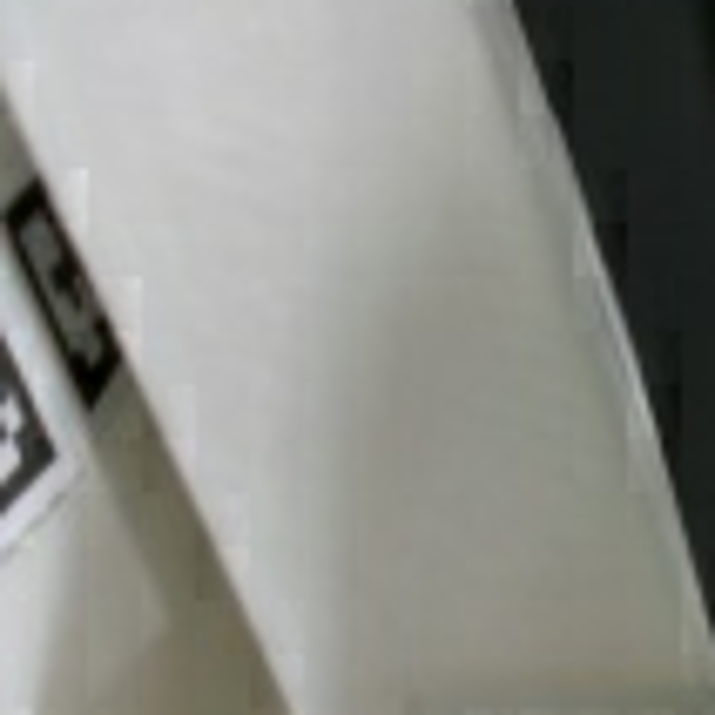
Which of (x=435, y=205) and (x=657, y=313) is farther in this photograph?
(x=657, y=313)

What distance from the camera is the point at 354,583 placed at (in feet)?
0.43

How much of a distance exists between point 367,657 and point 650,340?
0.252 ft

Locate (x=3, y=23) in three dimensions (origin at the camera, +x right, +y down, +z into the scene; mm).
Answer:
(-37, -20, 123)

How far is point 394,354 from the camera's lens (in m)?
0.12

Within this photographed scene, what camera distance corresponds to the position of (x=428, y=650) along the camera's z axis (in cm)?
13.0

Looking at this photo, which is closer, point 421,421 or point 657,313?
point 421,421

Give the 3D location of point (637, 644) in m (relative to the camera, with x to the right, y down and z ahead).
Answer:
(0.034, 0.020, 0.127)

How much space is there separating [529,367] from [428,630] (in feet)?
0.07

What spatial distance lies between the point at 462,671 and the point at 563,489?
0.02 m

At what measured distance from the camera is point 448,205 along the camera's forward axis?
0.12 m

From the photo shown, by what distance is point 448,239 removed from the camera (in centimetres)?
12.2

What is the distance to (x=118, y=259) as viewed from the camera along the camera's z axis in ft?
0.42

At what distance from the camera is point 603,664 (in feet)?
0.42

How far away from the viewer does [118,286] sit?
0.419 ft

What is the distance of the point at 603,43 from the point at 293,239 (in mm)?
75

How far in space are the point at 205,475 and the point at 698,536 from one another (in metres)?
0.10

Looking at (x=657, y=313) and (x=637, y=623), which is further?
(x=657, y=313)

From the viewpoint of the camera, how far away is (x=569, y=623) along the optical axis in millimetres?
127

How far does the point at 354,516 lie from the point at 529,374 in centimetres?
2.3

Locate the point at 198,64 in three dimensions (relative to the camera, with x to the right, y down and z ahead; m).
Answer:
(-0.017, -0.018, 0.122)
